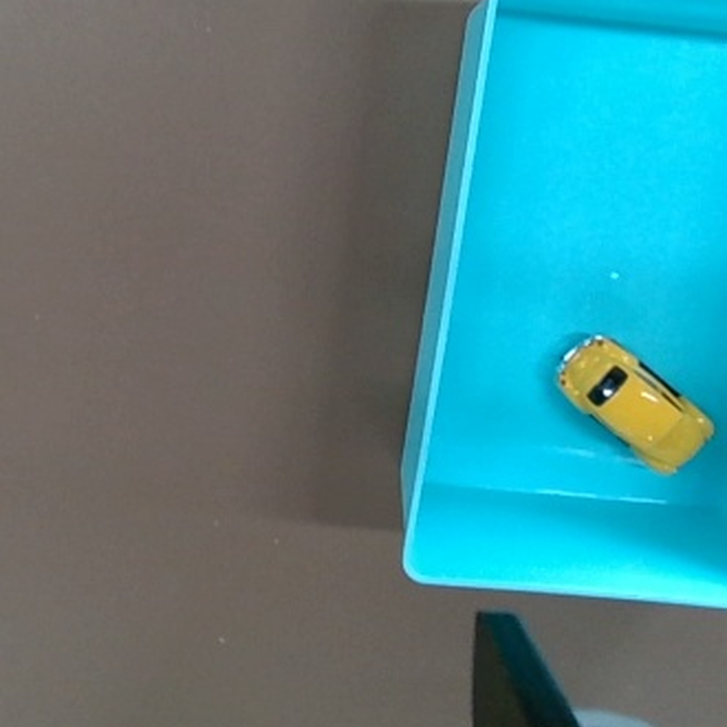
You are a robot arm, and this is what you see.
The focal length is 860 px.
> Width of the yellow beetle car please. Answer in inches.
1.6 inches
